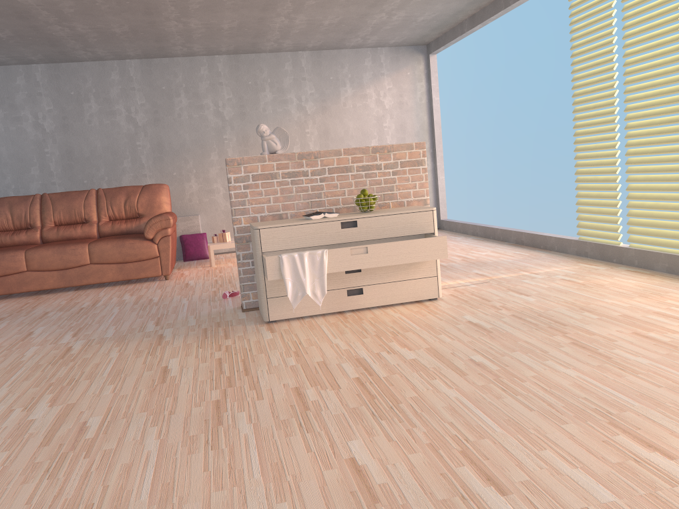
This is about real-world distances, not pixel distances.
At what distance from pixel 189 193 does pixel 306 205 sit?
3.77 meters

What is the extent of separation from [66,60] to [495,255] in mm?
5326

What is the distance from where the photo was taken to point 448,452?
1.83m

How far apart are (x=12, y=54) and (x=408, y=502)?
6.68 metres

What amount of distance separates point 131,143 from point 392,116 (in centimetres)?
335

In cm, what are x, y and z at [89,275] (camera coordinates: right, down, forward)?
(-239, 20, 567)

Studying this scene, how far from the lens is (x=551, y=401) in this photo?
215 centimetres

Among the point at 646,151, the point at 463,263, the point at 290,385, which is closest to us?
the point at 290,385

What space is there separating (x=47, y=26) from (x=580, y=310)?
518cm

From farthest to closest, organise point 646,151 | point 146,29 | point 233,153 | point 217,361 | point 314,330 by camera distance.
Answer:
point 233,153 → point 146,29 → point 646,151 → point 314,330 → point 217,361

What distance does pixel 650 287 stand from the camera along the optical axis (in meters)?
3.72

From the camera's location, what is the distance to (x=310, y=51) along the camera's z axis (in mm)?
7575

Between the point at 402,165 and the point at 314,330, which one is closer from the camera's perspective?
the point at 314,330

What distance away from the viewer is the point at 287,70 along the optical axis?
24.7 ft

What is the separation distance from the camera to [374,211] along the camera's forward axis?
4.03 meters

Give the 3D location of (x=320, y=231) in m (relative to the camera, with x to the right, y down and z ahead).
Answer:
(-0.12, -0.14, 3.68)

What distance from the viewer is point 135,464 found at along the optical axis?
6.39 feet

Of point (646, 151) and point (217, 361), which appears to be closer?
point (217, 361)

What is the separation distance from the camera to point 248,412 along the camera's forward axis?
2.30 metres

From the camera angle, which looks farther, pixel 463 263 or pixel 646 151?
pixel 463 263

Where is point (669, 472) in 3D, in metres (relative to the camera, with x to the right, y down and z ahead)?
(0.90, 0.59, 1.61)

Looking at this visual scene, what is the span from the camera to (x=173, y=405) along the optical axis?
2.44 meters

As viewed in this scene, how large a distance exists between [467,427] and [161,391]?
1.38m
